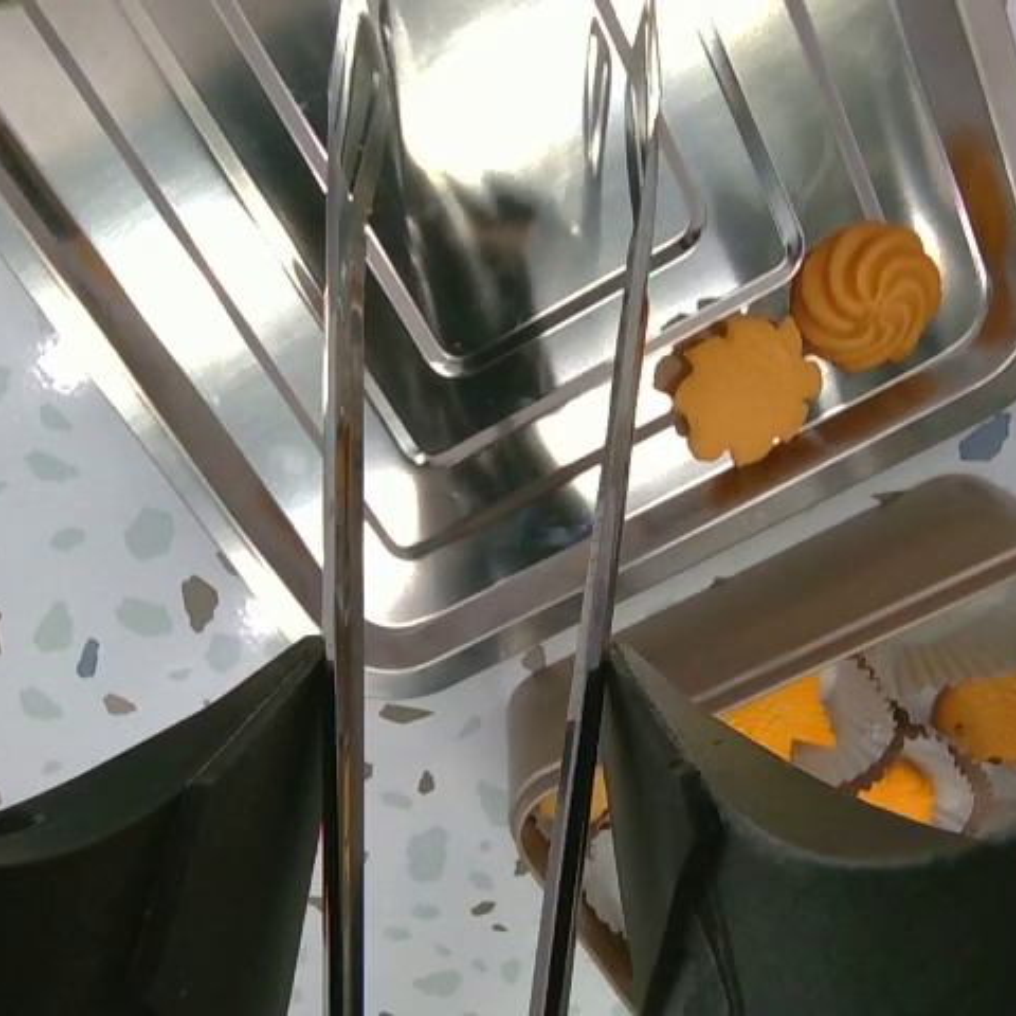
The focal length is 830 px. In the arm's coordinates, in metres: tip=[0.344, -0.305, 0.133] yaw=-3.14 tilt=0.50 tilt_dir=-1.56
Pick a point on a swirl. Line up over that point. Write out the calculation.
Swirl: at (866, 295)
Going straight down, the gripper lands at: (481, 468)
Error right in the image: about 0.106 m
Error up in the image: about 0.055 m
Image right, in the arm's axes = (cos(yaw), sin(yaw)) = (cos(-3.14), sin(-3.14)) = (-1.000, -0.002)
Image up, in the arm's axes = (-sin(yaw), cos(yaw)) = (0.002, -1.000)
Move = error right * image right + error up * image up = 0.106 * (-1.000, -0.002) + 0.055 * (0.002, -1.000) = (-0.106, -0.055) m
Goal = tip + move = (0.344, -0.305) + (-0.106, -0.055) = (0.238, -0.360) m
Distance to move = sqrt((-0.106)^2 + (-0.055)^2) = 0.119 m
Lined up to begin with (within 0.02 m)? 0.119 >= 0.02, so no
